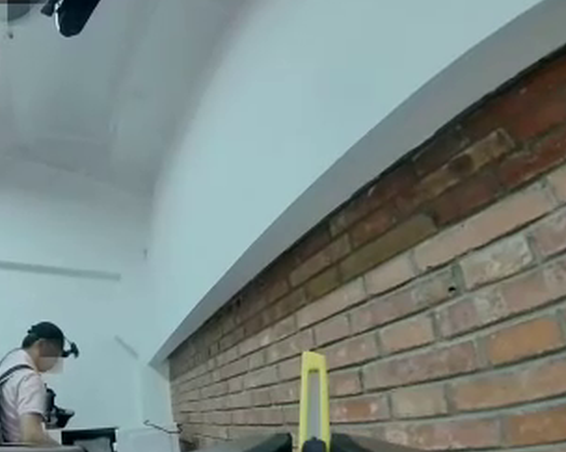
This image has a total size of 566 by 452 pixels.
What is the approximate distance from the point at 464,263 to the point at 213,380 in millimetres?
1095

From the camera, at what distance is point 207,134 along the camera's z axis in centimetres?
128.8

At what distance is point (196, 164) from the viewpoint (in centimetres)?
133.5

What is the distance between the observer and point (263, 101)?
825 millimetres

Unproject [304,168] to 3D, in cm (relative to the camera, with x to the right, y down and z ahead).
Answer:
(4.0, -11.2, 55.4)

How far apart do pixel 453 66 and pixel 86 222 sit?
263.8 cm

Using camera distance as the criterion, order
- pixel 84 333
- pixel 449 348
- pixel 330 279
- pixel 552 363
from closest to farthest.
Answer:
1. pixel 552 363
2. pixel 449 348
3. pixel 330 279
4. pixel 84 333

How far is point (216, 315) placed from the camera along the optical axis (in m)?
1.14

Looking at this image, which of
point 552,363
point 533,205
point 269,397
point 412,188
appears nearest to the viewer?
point 552,363

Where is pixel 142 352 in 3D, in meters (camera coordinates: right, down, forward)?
(-1.059, 0.868, 1.824)

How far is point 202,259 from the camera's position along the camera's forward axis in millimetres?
980

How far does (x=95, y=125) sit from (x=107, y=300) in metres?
1.38

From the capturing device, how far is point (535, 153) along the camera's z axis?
32.4 centimetres

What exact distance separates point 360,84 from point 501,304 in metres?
0.42

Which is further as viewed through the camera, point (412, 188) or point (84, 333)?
point (84, 333)

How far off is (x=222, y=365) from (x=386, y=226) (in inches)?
33.83

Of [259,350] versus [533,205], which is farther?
[259,350]

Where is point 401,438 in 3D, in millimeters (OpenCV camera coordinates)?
(199, 353, 356)

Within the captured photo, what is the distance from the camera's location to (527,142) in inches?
13.25

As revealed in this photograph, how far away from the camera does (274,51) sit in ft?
2.83

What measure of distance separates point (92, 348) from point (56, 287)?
0.54 meters

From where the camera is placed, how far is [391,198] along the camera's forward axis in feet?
1.73

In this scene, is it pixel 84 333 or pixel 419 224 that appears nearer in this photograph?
pixel 419 224
